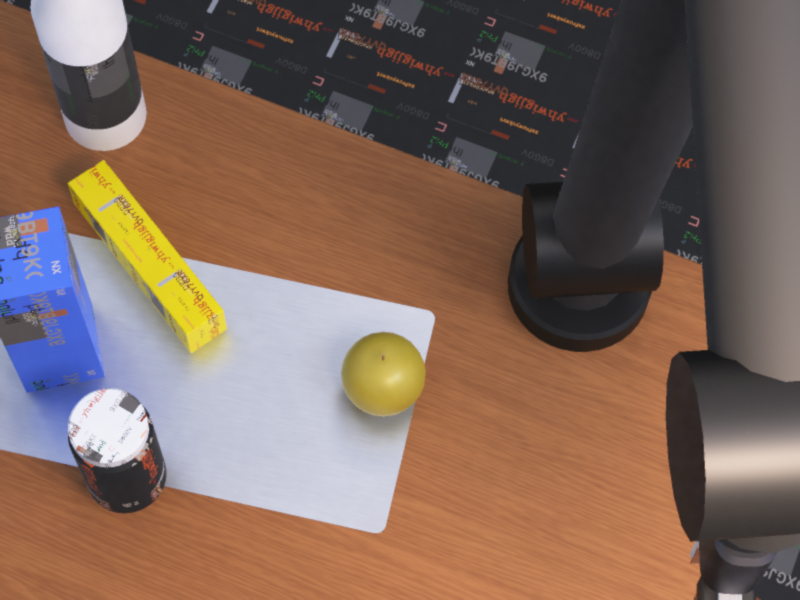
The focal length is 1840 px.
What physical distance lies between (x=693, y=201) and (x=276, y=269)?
3.245ft

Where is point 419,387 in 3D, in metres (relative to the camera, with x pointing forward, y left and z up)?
(1.557, -0.016, -0.074)

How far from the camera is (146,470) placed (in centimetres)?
148.2

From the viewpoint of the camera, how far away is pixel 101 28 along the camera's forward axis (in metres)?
1.52

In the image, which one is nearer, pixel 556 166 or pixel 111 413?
pixel 111 413

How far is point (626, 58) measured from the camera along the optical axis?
1148 millimetres

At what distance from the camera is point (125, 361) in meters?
1.61

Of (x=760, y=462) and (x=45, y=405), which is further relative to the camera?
(x=45, y=405)

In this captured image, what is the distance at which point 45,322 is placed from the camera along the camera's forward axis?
147.3 cm

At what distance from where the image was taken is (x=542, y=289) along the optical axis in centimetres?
152.3

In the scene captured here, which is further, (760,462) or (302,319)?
(302,319)

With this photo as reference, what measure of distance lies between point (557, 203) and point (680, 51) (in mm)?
380

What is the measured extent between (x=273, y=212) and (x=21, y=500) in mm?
342

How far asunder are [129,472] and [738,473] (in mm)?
688

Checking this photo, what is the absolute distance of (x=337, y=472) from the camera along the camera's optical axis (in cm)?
157.0

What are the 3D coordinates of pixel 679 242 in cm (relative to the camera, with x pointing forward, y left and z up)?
(246.4, -37.4, 7.7)

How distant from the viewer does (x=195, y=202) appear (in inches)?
65.84
